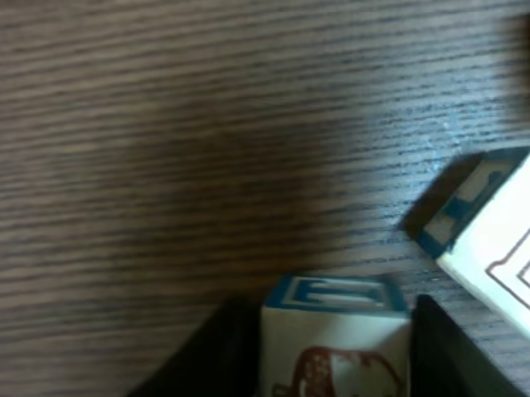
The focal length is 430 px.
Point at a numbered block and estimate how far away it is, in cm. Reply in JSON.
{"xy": [335, 317], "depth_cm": 8.3}
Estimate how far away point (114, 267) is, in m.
0.120
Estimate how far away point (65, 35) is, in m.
0.123
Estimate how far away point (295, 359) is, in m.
0.084
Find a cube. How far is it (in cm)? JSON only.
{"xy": [526, 238], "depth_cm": 8.3}
